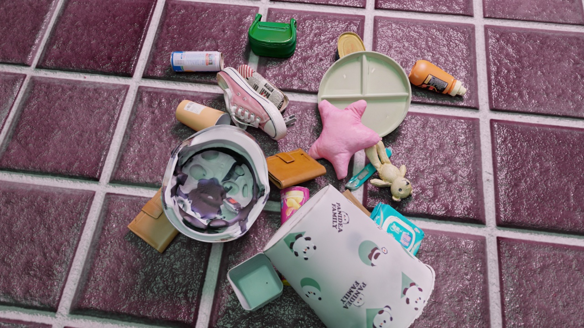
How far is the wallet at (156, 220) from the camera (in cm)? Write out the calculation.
Edge pixels: (161, 187), (128, 228)
True size across the line of sight ≈ 12.1 cm
Apparent size = sqrt((161 - 128)^2 + (228 - 187)^2) = 53 px
Focal length ≈ 420 px
Distance = focal length * true size / apparent size = 420 * 12.1 / 53 = 95.9 cm
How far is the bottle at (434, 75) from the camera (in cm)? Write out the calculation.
Edge pixels: (411, 69), (465, 92)
True size across the line of sight ≈ 15.3 cm
Apparent size = sqrt((465 - 411)^2 + (92 - 69)^2) = 59 px
Distance = focal length * true size / apparent size = 420 * 15.3 / 59 = 108.9 cm
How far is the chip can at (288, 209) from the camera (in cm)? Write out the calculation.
Edge pixels: (289, 187), (289, 285)
True size across the line of sight ≈ 21.9 cm
Apparent size = 285 - 187 = 98 px
Distance = focal length * true size / apparent size = 420 * 21.9 / 98 = 93.9 cm
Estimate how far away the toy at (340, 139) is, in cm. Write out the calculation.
Edge pixels: (344, 108), (344, 178)
True size across the line of sight ≈ 16.7 cm
Apparent size = 178 - 108 = 70 px
Distance = focal length * true size / apparent size = 420 * 16.7 / 70 = 100.2 cm
